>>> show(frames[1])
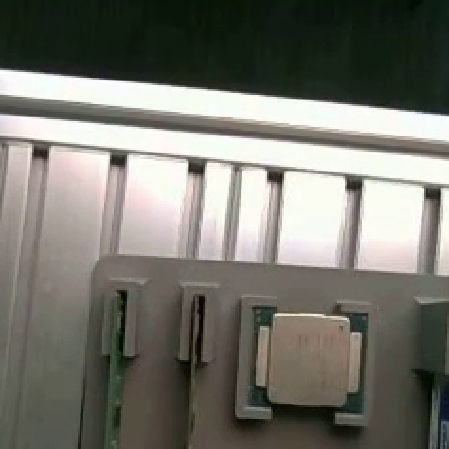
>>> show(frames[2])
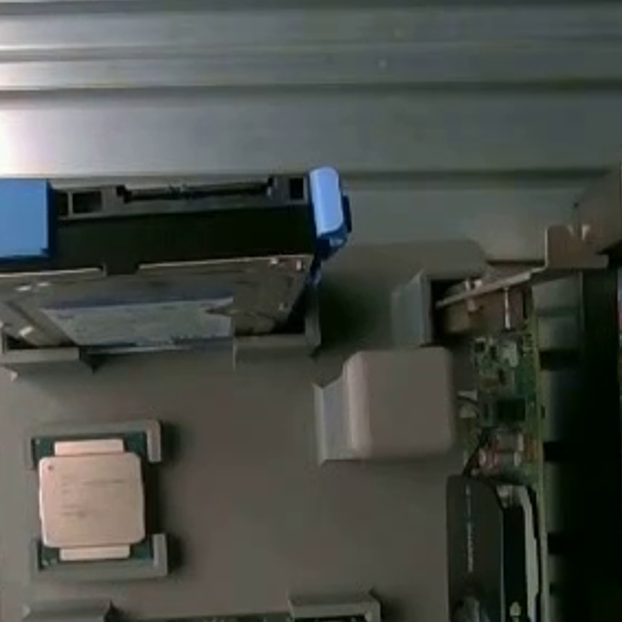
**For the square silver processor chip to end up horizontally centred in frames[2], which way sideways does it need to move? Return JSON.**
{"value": "right"}

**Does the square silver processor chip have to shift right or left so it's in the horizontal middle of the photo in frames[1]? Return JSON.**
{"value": "left"}

